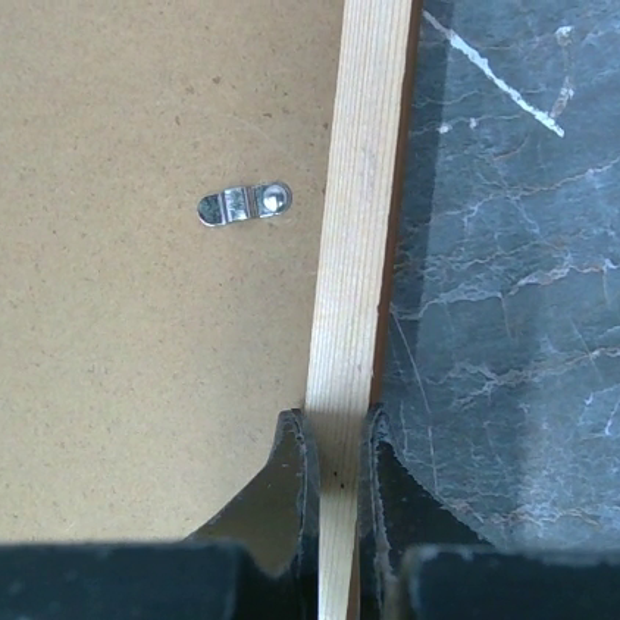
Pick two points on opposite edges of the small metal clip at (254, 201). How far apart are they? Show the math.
Real size ~ 2.4 cm
Edge pixels: (197, 211), (291, 195)
Size in the image = sqrt((291 - 197)**2 + (211 - 195)**2) = 95 px
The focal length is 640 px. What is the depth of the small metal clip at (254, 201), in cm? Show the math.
Depth = focal length * real size / size in the image = 640 * 2.4 / 95 = 16.2 cm
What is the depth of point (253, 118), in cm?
15.5
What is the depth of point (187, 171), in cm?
15.8
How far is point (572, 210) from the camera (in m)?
0.151
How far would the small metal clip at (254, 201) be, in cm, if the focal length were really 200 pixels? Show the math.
Depth = focal length * real size / size in the image = 200 * 2.4 / 95 = 5.1 cm
